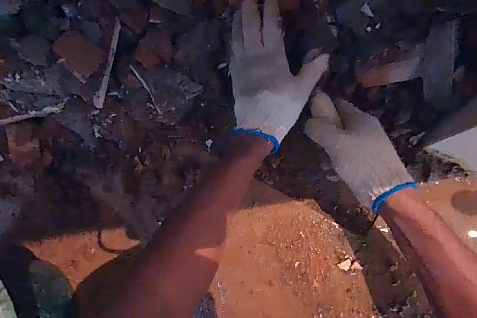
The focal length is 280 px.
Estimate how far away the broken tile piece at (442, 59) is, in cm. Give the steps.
Opposite edges: (447, 20), (436, 108)
True size ≈ 10.8 cm
Size in the image = √((447 - 436)² + (108 - 20)²) = 89 px
Depth = focal length × true size / size in the image = 280 × 10.8 / 89 = 34.0 cm
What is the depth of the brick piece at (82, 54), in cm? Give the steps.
Opposite edges: (58, 38), (101, 73)
True size ≈ 7.0 cm
Size in the image = √((101 - 58)² + (73 - 38)²) = 55 px
Depth = focal length × true size / size in the image = 280 × 7.0 / 55 = 35.6 cm
